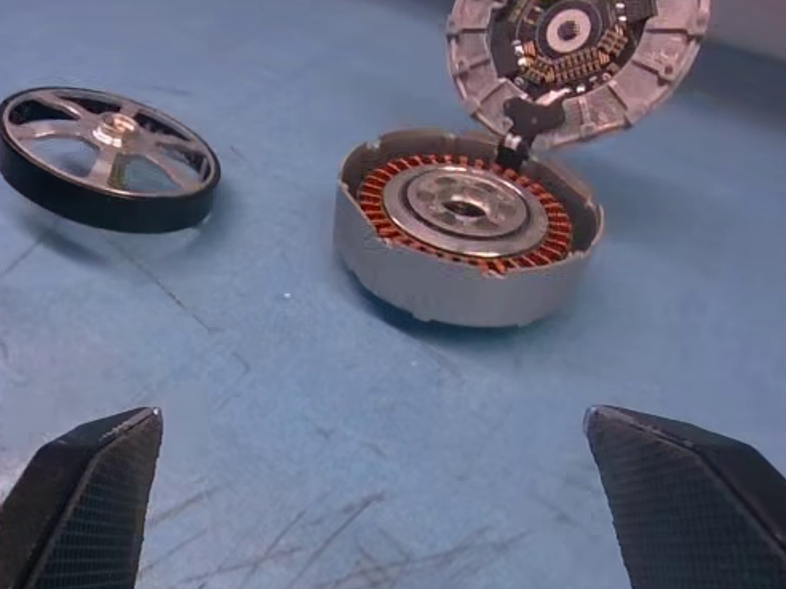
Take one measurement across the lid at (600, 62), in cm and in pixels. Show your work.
Actual size ~ 9.8 cm
Endpoints: (449, 62), (692, 62)
Size in the image = 692 - 449 = 243 px
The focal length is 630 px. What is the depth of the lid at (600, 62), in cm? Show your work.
Distance = focal length * actual size / size in the image = 630 * 9.8 / 243 = 25.4 cm
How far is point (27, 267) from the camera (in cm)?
26.6
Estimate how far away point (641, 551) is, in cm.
8.8
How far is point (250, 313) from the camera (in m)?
0.252
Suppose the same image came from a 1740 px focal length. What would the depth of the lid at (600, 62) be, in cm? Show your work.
Distance = focal length * actual size / size in the image = 1740 * 9.8 / 243 = 70.2 cm
